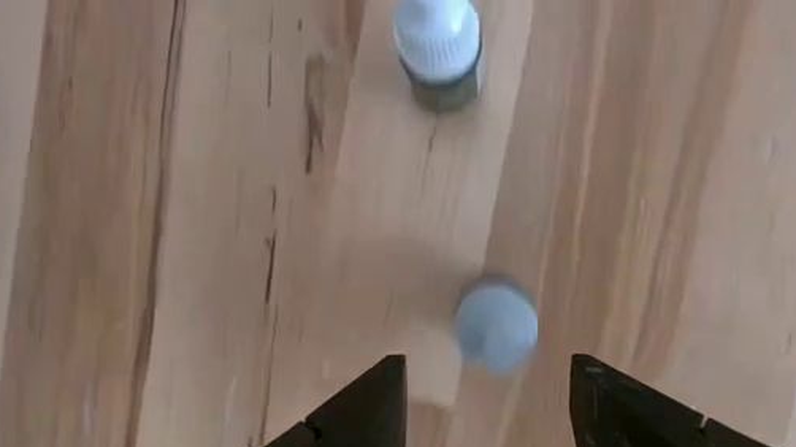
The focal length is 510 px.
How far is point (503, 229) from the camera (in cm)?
13.9
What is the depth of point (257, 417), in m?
0.149
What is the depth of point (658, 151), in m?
0.136
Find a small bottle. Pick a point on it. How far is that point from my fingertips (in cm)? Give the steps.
Where the fingertips would meet: at (492, 374), depth ≈ 10.9 cm
Small bottle: at (438, 29), depth ≈ 9.7 cm
Ahead = object depth - fingertip depth = 9.7 - 10.9 = -1.2 cm
Right of the fingertips ≈ -1.1 cm
Down from the fingertips ≈ -6.7 cm
Straight-line distance = √(ahead² + right² + down²) = √((-1.2)² + (-1.1)² + (-6.7)²) = 6.9 cm
